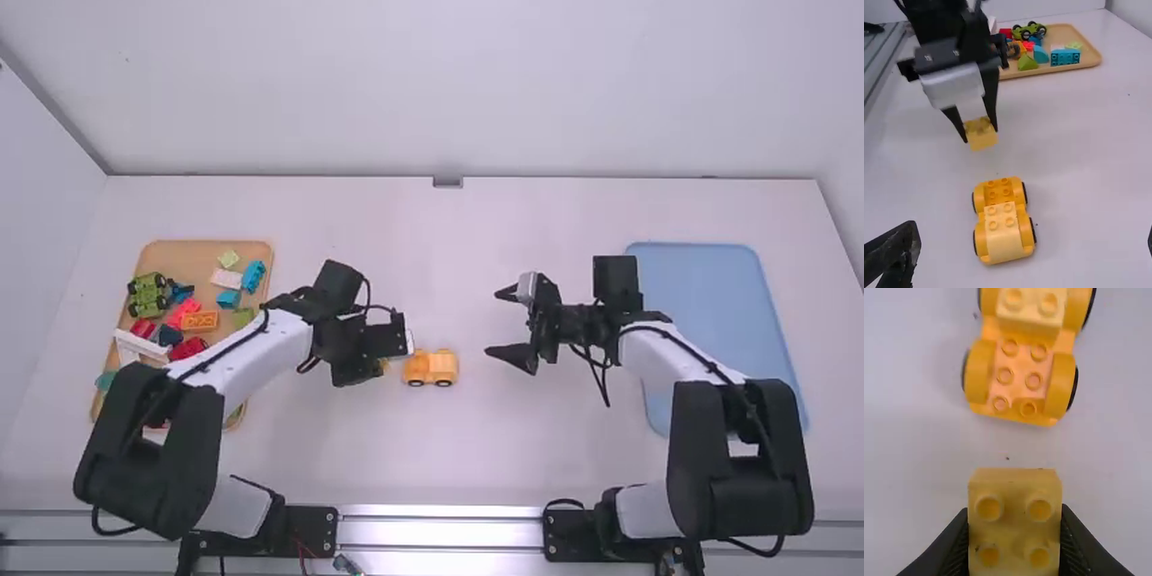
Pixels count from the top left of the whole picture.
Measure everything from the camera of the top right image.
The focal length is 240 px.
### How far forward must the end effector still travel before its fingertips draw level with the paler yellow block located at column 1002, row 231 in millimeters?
about 93 mm

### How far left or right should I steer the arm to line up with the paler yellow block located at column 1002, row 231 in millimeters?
30 mm left

